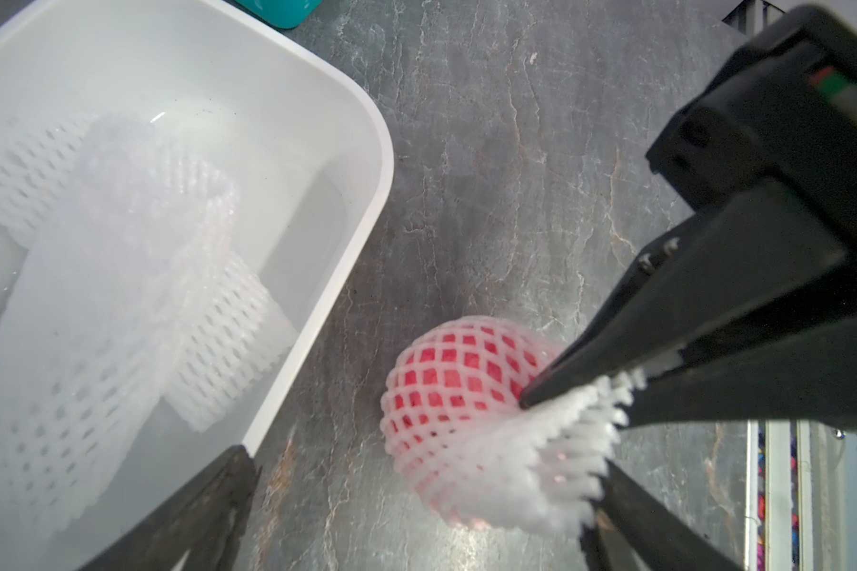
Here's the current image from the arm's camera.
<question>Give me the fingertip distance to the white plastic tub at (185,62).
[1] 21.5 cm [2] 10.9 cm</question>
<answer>[1] 21.5 cm</answer>
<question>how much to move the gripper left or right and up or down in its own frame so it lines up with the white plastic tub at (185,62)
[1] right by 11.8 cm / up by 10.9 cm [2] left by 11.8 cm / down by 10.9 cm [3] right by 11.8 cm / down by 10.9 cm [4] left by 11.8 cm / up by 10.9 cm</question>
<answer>[4] left by 11.8 cm / up by 10.9 cm</answer>
